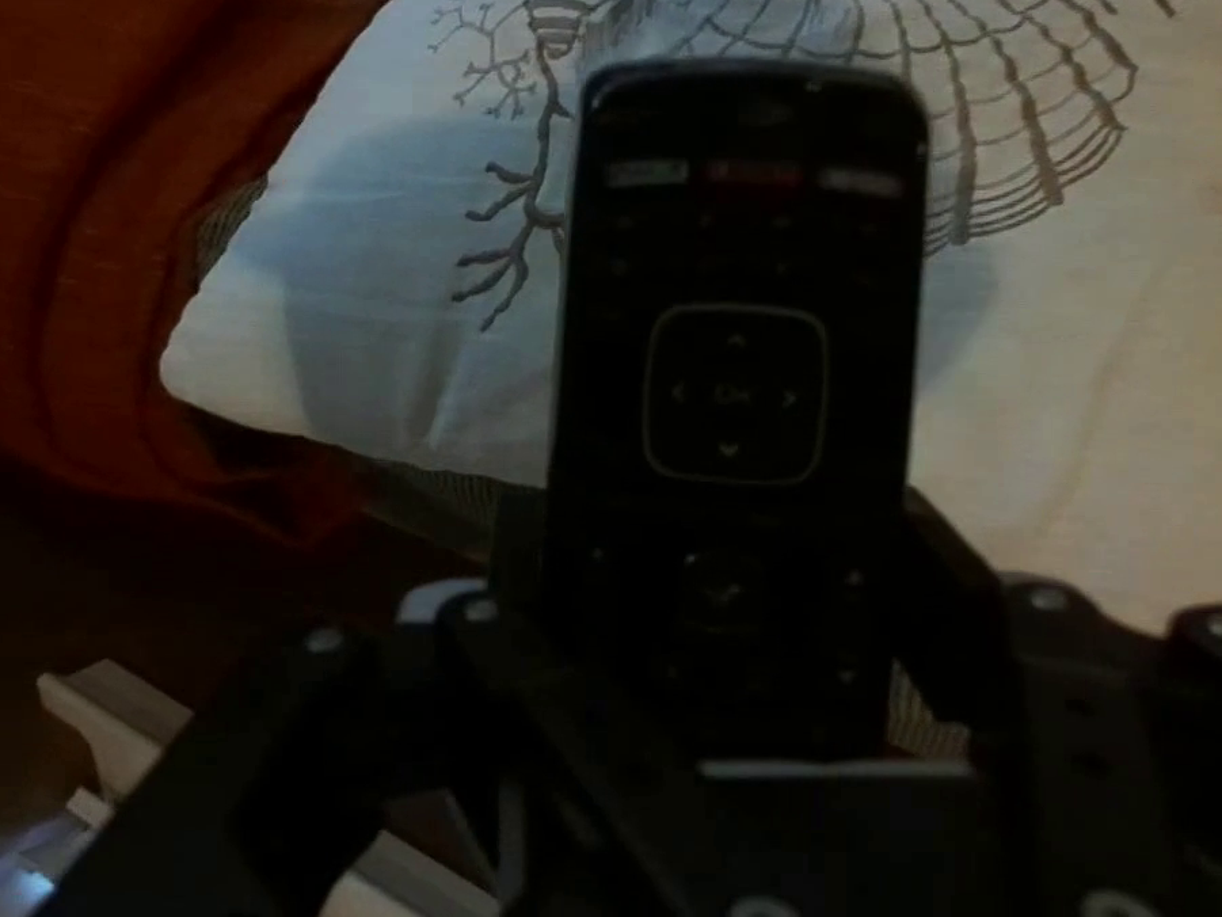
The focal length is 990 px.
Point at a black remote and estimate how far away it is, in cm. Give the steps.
Pixel: (746, 202)
Opposite edges: (708, 736), (757, 62)
Size in pixels = sqrt((757 - 708)^2 + (736 - 62)^2) = 676 px
Actual size: about 10.0 cm
Distance from the camera = focal length * actual size / size in pixels = 990 * 10.0 / 676 = 14.6 cm
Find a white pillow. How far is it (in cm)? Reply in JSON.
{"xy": [1150, 444], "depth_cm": 28.0}
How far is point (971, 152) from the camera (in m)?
0.316
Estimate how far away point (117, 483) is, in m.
0.577
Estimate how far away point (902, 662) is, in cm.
14.9
